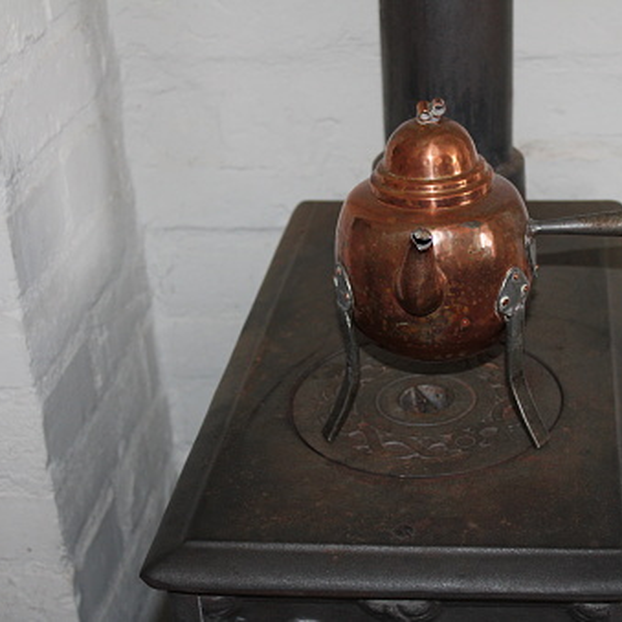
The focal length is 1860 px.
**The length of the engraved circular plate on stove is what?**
0.7 ft.

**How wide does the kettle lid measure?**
I'd put it at 0.3 ft.

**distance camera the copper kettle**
The depth is 4.6 ft.

